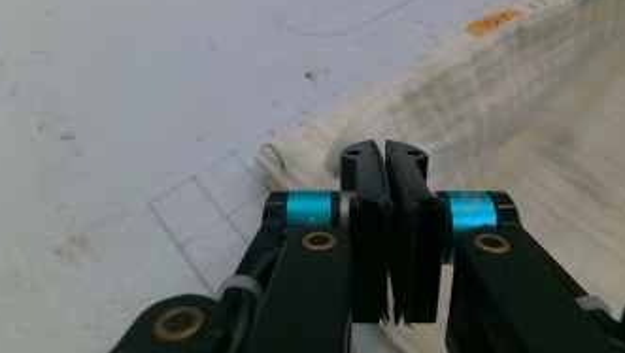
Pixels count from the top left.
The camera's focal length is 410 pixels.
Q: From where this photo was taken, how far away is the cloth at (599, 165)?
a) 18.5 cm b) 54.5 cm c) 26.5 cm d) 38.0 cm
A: a
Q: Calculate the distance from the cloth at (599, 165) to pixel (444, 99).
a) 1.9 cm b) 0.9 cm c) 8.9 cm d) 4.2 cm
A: c
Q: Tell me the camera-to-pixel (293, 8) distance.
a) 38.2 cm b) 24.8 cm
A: b
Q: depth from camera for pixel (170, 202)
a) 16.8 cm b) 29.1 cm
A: a
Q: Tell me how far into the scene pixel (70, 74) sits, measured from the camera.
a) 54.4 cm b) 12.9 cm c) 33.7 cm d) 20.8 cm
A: d
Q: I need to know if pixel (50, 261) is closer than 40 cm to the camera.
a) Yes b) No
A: a
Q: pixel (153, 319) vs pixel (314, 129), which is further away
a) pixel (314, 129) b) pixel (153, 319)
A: a
